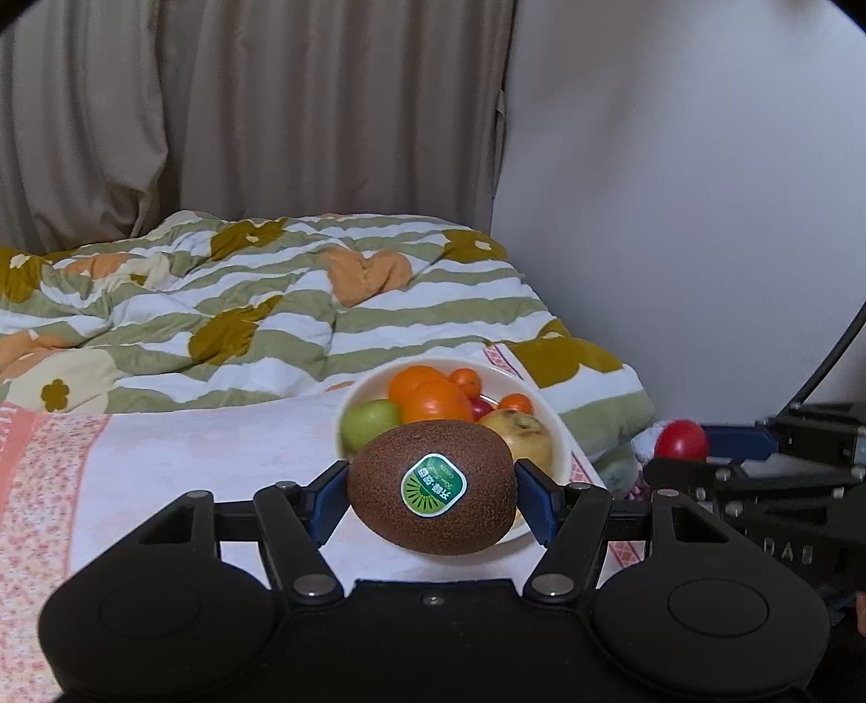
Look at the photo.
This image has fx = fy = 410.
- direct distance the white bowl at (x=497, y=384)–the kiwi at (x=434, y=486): 27.3 centimetres
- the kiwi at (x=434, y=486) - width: 5.8 centimetres
